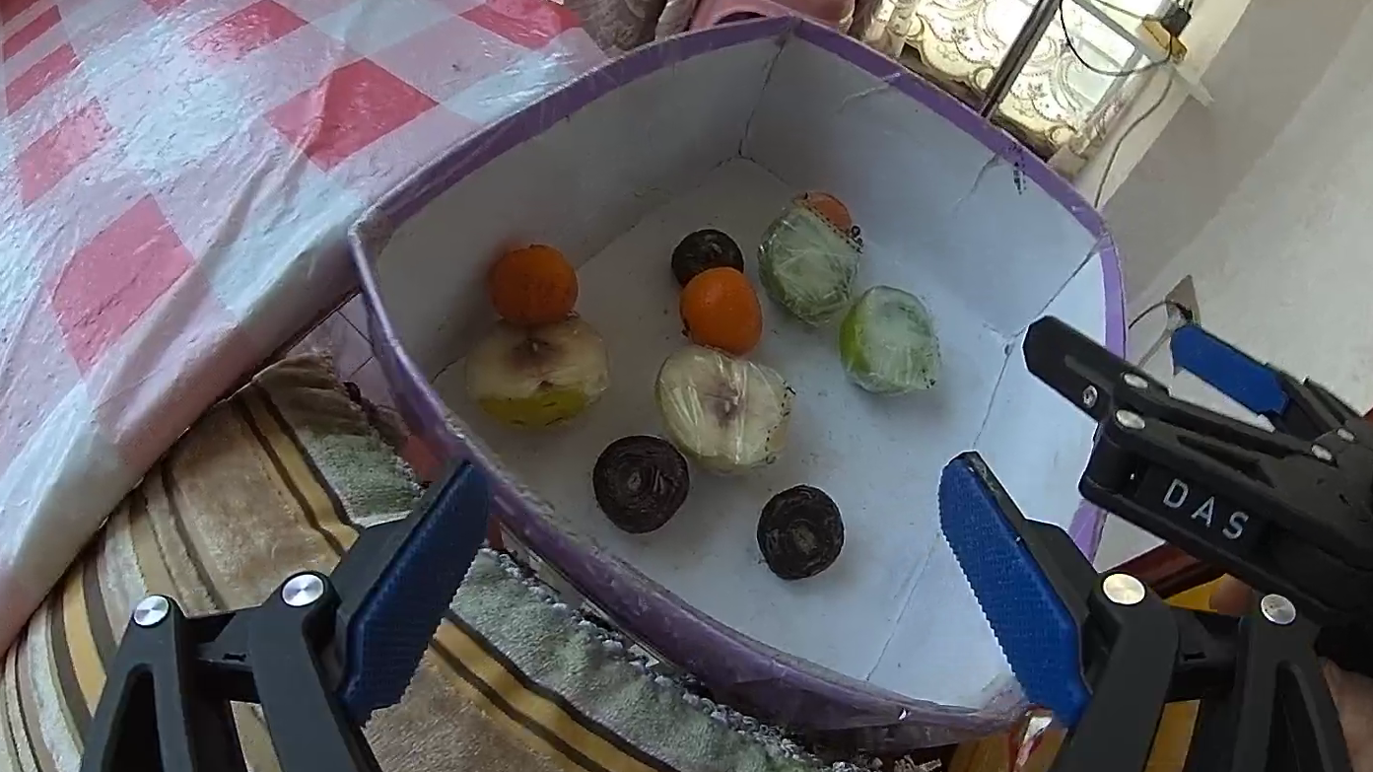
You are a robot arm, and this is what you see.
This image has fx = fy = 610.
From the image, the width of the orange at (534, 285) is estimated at 3.9 centimetres.
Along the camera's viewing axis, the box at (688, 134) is 34.9 centimetres out.
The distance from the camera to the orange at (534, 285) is 25.1 centimetres.
